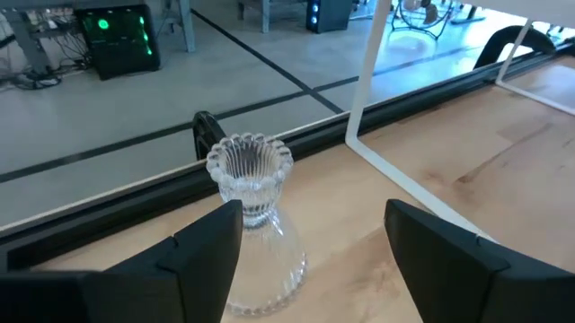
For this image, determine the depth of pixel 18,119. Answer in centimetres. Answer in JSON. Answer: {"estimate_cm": 169.8}
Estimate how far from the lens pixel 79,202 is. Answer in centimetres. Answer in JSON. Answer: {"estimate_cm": 20.4}
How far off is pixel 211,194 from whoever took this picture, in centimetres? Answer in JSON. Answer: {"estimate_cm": 23.3}
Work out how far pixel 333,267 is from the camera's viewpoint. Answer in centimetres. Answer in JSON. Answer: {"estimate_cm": 19.2}
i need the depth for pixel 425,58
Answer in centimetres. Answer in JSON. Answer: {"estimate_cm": 280.3}
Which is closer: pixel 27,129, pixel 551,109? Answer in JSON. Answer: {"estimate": "pixel 551,109"}
